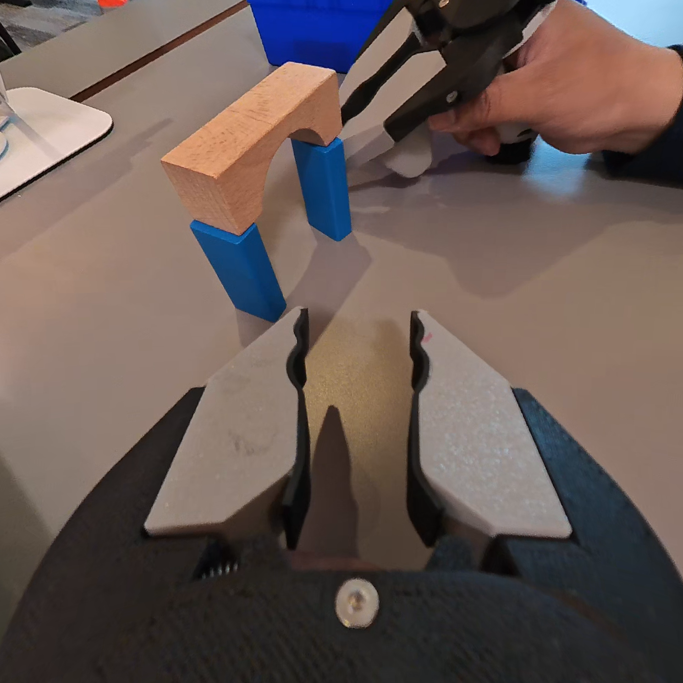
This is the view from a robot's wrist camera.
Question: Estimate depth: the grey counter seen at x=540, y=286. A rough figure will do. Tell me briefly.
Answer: Roughly 208 mm from the viewpoint.

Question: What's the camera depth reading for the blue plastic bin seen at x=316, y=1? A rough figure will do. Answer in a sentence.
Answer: I'd say 323 mm.

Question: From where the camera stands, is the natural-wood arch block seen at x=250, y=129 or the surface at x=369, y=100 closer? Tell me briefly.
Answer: the natural-wood arch block seen at x=250, y=129

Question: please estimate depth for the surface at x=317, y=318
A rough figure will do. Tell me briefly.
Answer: Looks like 213 mm.

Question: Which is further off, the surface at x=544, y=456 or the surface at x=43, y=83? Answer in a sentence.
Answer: The surface at x=43, y=83 is more distant.

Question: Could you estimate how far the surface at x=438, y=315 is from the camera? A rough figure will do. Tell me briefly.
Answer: About 206 mm.

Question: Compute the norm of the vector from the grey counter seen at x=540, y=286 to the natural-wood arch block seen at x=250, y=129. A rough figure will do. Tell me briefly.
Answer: Best guess: 172 mm.

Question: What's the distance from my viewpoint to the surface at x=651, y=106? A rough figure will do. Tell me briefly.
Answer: 202 mm.

